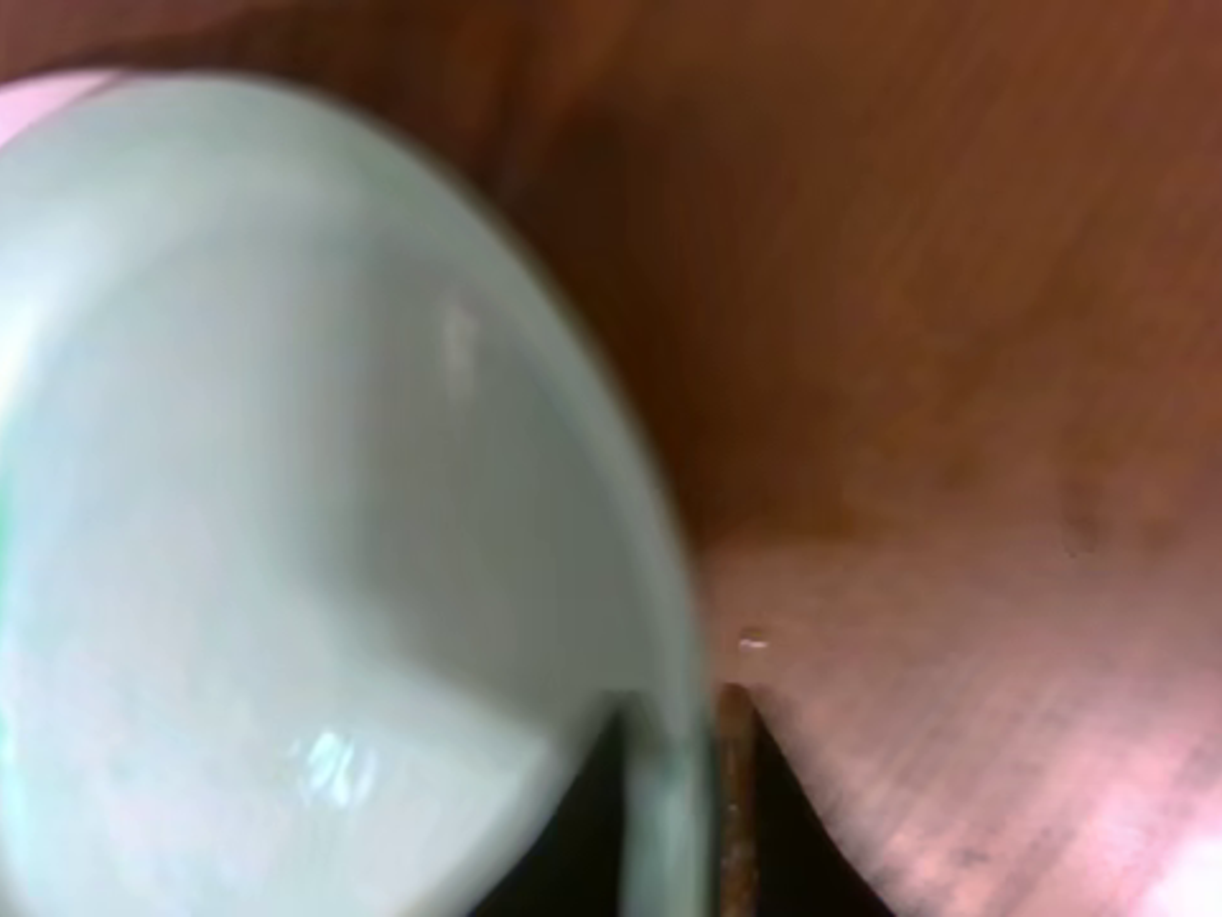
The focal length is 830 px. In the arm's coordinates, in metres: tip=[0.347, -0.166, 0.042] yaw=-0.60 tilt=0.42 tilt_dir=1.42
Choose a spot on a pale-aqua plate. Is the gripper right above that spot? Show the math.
Pale-aqua plate: pixel (248, 510)
Where the gripper would land: (728, 640)
Error right in the picture ~ -0.092 m
Error up in the picture ~ 0.019 m
Picture right, in the arm's axes = (cos(yaw), sin(yaw)) = (cos(-0.60), sin(-0.60)) = (0.825, -0.565)
Picture up, in the arm's axes = (-sin(yaw), cos(yaw)) = (0.565, 0.825)
Move = error right * picture right + error up * picture up = -0.092 * (0.825, -0.565) + 0.019 * (0.565, 0.825) = (-0.065, 0.068) m
Target = tip + move = (0.347, -0.166) + (-0.065, 0.068) = (0.282, -0.098) m
Length of the move = sqrt((-0.065)**2 + 0.068**2) = 0.094 m
Lined up (within 0.02 m)? 0.094 >= 0.02, so no
